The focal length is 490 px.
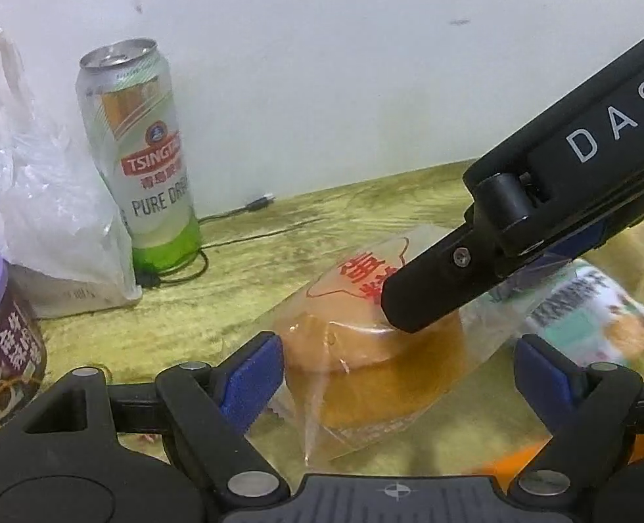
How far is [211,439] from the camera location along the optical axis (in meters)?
0.08

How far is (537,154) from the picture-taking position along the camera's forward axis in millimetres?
80

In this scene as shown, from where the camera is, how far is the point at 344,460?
0.820ft

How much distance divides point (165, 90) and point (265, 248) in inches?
5.71

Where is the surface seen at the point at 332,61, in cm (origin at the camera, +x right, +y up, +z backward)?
(0.5, 15.5, -36.2)

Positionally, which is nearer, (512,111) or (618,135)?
(618,135)

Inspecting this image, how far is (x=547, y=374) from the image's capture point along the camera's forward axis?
0.11 m

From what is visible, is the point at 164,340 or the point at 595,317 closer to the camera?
the point at 595,317

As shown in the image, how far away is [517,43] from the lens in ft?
1.30

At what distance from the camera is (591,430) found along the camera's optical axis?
71 mm

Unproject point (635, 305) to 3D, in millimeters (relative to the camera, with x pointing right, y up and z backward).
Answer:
(207, -33, -281)

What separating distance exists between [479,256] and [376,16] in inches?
11.63

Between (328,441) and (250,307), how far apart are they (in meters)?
0.18

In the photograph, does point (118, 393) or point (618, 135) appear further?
point (118, 393)

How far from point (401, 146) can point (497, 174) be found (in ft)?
1.19

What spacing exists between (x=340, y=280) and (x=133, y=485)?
11.4 cm

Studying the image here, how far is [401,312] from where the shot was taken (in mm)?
145

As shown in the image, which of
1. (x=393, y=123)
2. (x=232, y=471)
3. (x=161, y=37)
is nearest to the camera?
(x=232, y=471)

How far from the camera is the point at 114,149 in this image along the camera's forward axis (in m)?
0.29

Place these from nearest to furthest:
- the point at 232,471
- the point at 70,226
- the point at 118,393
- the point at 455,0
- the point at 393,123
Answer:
the point at 232,471, the point at 118,393, the point at 70,226, the point at 455,0, the point at 393,123

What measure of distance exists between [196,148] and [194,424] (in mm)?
322

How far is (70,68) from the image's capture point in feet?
0.97

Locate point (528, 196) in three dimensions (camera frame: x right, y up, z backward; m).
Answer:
(0.038, 0.012, -0.085)
